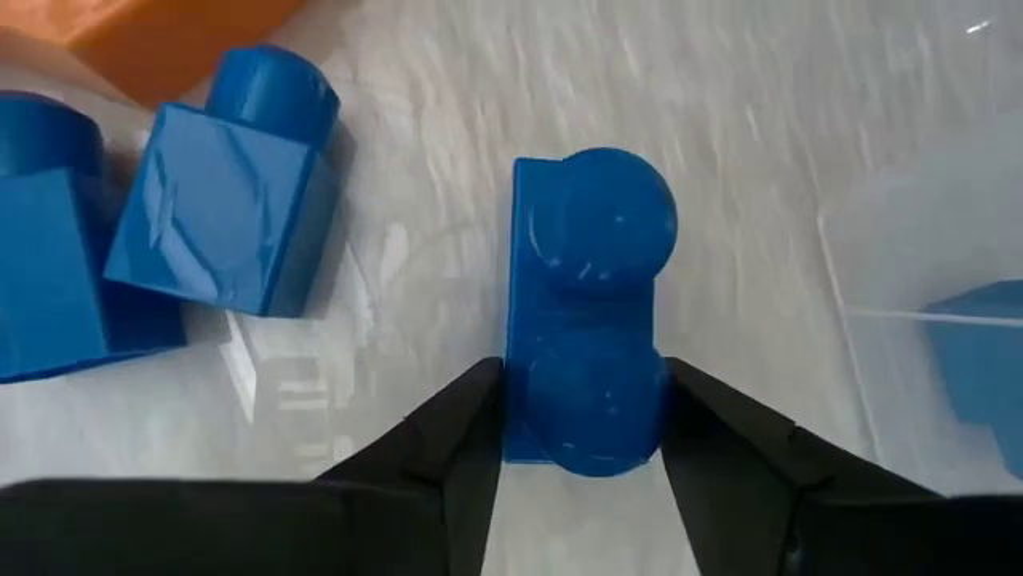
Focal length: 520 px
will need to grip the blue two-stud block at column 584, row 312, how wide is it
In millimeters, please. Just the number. 28
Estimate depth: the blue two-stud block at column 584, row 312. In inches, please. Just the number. 3.9
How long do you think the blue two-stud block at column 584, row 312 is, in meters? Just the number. 0.054
